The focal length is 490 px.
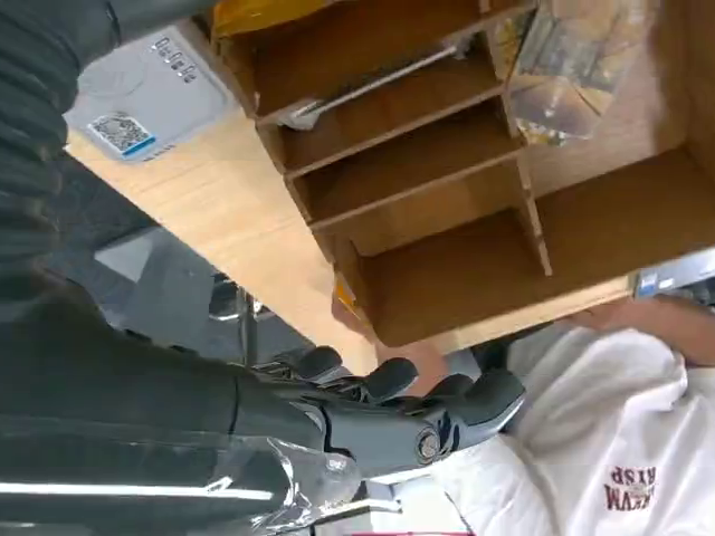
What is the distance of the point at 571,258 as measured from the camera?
229 millimetres

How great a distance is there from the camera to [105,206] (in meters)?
1.395

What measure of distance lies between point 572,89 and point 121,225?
4.876 feet

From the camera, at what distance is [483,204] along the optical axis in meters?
0.256

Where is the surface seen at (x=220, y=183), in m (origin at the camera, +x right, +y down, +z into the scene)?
(-0.091, -0.057, 0.328)

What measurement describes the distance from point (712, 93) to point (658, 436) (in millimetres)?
657

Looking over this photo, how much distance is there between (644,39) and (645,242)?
0.089 metres

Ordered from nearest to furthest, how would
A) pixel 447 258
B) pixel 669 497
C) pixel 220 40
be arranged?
pixel 220 40 < pixel 447 258 < pixel 669 497

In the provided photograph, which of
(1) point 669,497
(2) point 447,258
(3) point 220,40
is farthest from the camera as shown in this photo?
(1) point 669,497

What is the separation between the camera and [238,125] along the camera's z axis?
29.2 centimetres

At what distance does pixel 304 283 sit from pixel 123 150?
212 millimetres

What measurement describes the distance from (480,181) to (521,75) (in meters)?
0.053

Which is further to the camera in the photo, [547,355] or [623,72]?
[547,355]

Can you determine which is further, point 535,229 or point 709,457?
point 709,457

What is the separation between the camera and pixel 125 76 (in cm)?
22.3

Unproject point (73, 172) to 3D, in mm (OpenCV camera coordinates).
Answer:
(-735, -248, 1279)

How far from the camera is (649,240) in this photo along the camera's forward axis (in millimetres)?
218

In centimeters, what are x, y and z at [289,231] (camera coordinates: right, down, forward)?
(-5.2, -2.8, 38.1)

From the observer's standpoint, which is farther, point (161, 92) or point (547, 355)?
point (547, 355)

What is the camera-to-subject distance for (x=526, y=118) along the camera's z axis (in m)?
0.226

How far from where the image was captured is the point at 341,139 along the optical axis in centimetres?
19.8

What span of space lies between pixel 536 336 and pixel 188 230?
0.619 meters

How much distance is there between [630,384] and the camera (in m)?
0.709
